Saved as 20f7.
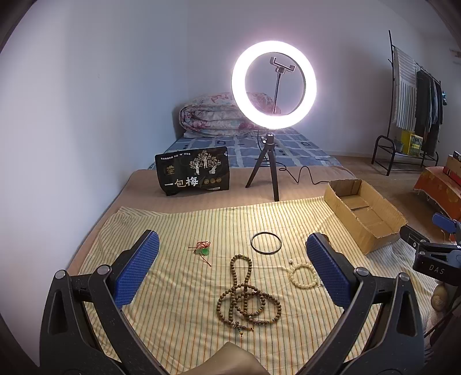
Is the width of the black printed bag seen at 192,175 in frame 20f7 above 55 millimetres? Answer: yes
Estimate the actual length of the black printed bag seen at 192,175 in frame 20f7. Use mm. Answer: approximately 234 millimetres
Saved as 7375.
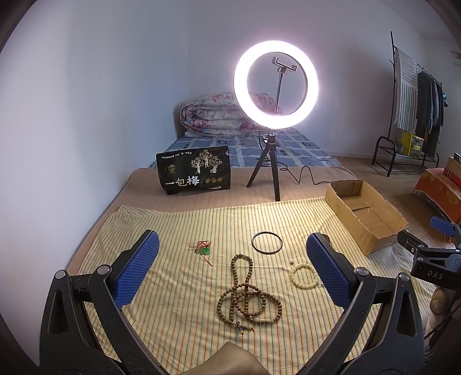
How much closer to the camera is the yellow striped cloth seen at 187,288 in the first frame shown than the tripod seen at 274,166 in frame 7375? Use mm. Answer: 246 millimetres
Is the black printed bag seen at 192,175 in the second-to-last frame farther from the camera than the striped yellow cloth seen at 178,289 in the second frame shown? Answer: yes
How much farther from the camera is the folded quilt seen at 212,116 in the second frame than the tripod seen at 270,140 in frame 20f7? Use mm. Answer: 694 millimetres
